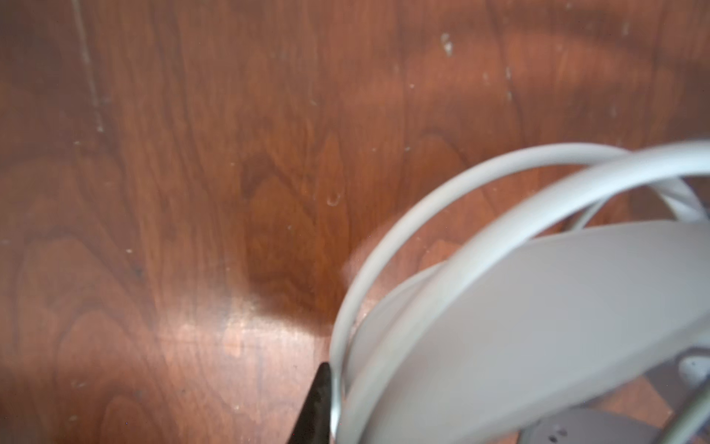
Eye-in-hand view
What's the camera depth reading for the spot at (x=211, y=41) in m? Approximately 0.072 meters
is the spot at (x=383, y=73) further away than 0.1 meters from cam No
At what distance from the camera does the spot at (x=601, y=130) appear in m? Approximately 0.105 meters
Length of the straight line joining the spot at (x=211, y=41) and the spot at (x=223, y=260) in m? Approximately 0.065 meters
